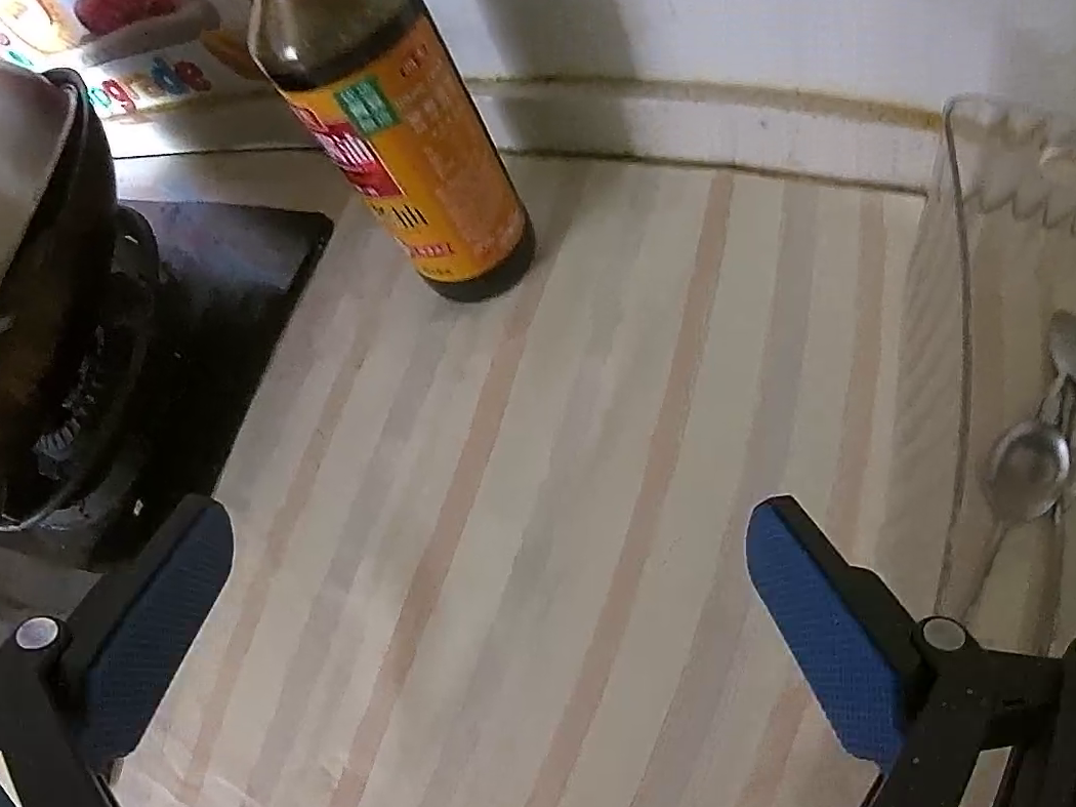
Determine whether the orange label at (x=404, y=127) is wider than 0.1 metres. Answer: no
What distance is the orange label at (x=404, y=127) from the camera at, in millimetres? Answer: 219
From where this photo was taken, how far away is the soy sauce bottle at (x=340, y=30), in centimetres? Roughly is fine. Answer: 19
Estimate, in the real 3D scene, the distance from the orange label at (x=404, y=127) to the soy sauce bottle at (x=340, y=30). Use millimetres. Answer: 44
